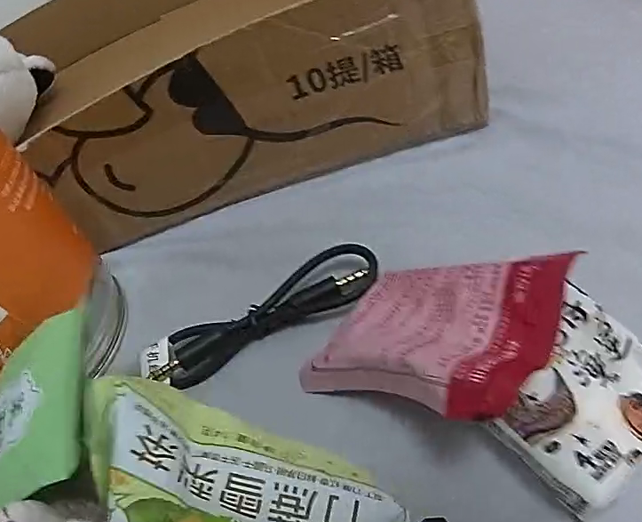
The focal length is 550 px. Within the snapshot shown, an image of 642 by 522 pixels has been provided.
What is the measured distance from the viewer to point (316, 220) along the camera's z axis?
21.3 cm

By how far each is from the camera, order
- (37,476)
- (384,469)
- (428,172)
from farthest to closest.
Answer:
(428,172)
(384,469)
(37,476)

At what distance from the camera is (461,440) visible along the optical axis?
0.455 feet

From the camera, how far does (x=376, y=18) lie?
19.1 cm

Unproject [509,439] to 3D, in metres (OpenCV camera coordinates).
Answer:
(0.048, 0.042, 0.125)

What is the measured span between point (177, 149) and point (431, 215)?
0.101m

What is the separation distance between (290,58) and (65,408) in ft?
0.474

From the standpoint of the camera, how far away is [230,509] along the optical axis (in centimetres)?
9.9

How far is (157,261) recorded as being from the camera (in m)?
0.224

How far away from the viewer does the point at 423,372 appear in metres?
0.125

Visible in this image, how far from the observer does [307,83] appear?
8.04 inches

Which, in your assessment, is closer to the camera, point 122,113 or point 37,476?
point 37,476

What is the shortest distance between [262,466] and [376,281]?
0.274 ft

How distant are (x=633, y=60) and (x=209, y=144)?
0.732 ft

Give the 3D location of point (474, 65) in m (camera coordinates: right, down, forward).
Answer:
(0.064, -0.082, 0.210)

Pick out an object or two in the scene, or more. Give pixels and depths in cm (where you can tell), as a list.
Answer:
- black cable (267, 319)
- white snack pack (596, 426): 11.9 cm
- pink packet (445, 328): 13.3 cm

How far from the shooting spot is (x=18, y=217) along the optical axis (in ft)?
0.501

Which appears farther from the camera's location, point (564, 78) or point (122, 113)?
point (564, 78)
